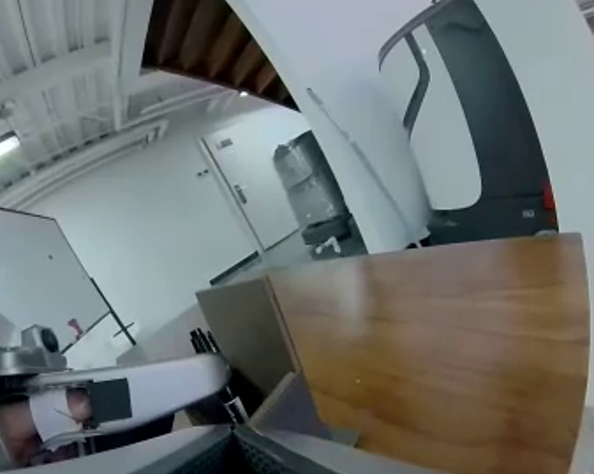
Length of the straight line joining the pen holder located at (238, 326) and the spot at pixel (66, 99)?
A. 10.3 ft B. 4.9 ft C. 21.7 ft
A
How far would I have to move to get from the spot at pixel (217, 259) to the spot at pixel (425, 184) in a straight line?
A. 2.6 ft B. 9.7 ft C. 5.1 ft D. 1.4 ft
B
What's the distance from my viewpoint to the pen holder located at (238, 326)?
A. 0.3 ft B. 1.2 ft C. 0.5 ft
C
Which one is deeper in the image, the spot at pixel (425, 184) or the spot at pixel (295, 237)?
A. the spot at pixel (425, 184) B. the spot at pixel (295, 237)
B
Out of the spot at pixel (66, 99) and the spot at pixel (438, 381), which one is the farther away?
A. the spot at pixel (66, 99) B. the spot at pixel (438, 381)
A
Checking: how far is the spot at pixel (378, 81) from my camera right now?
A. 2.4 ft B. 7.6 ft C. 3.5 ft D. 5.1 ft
D
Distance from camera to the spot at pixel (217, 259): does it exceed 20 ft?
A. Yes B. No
B
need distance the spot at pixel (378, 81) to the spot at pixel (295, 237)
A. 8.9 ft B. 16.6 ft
A
